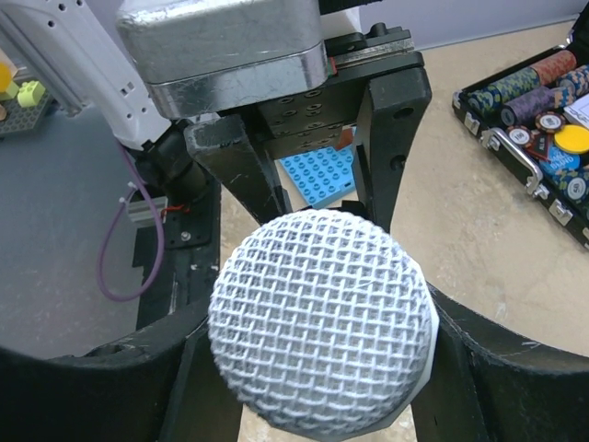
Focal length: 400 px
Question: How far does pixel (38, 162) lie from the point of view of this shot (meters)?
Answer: Approx. 0.754 m

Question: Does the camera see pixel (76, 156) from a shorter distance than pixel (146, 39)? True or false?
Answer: False

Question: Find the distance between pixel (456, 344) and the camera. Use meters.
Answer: Approx. 0.078 m

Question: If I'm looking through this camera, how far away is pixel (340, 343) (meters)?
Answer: Approx. 0.083 m

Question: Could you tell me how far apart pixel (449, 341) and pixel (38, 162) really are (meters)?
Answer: Approx. 0.843 m

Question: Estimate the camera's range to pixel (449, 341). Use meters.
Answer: Approx. 0.081 m

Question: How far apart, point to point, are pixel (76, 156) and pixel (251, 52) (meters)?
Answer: Approx. 0.755 m

